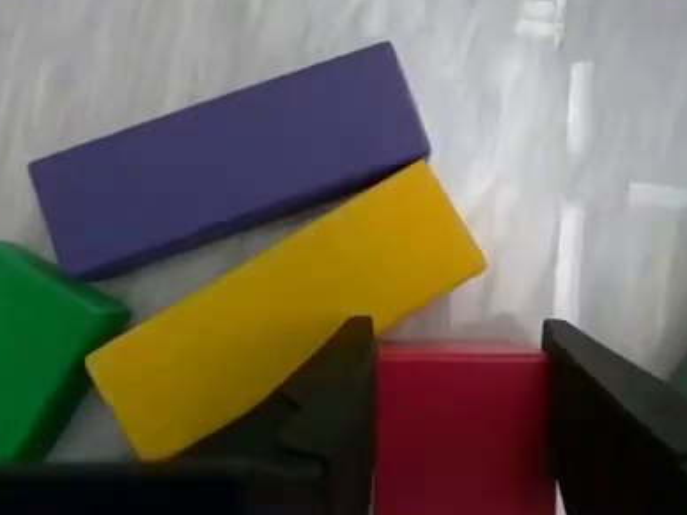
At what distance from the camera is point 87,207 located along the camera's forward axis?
0.11 metres

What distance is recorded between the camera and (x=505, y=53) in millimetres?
127

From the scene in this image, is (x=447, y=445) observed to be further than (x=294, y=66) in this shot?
No

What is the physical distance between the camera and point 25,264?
113mm

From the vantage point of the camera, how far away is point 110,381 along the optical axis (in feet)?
0.35

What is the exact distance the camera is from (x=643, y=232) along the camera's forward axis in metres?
0.12

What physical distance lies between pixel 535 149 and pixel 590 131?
1.3 cm

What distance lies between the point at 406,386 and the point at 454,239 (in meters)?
0.03

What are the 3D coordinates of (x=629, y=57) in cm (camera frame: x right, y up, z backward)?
(6.5, 4.6, -12.5)

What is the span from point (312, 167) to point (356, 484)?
5.9 cm

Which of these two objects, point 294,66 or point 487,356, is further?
point 294,66

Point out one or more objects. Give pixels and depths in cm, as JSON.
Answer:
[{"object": "glossy red squarish plastic brick", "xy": [464, 430], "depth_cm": 8.9}]

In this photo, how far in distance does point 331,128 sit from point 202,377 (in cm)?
5.2

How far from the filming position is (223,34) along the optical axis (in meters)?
0.13

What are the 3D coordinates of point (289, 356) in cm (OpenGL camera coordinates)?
(-0.9, -1.8, -10.5)

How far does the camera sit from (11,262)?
112 millimetres

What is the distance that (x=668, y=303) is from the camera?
12.1 cm

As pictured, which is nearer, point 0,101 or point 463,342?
point 463,342
